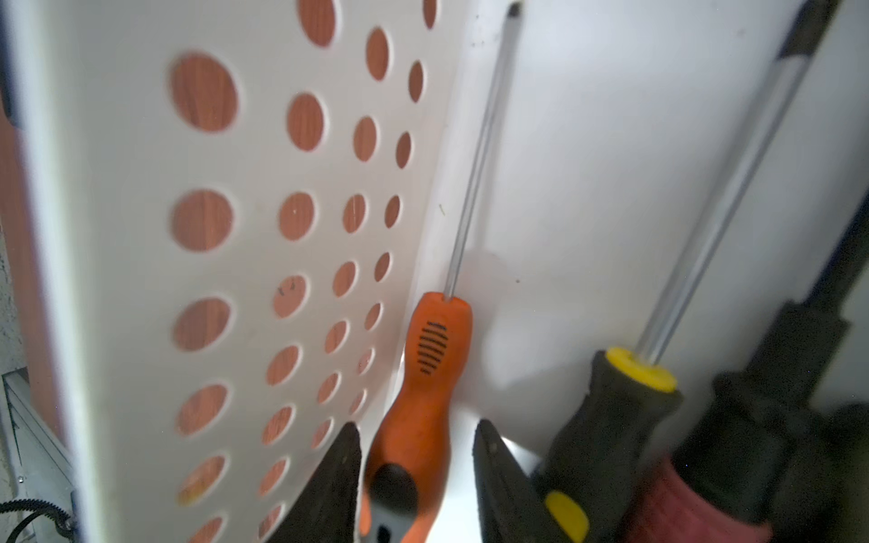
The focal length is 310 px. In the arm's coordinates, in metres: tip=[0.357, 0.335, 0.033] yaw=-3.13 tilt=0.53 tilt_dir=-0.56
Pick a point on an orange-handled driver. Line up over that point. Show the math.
Orange-handled driver: pixel (408, 457)
Spot straight below the gripper: (415, 439)
Gap right in the image ≈ 0.000 m
Gap up in the image ≈ -0.001 m
Image right, in the arm's axes = (cos(yaw), sin(yaw)) = (cos(-3.13), sin(-3.13)) = (-1.000, -0.012)
Image up, in the arm's axes = (-sin(yaw), cos(yaw)) = (0.012, -1.000)
Move = gap right · image right + gap up · image up = 0.000 · (-1.000, -0.012) + (-0.001) · (0.012, -1.000) = (0.000, 0.001) m
Target = tip + move = (0.357, 0.335) + (0.000, 0.001) = (0.357, 0.336) m
Distance to move = √(0.000² + 0.001²) = 0.001 m
Already lined up (within 0.02 m)? 0.001 < 0.02, so yes
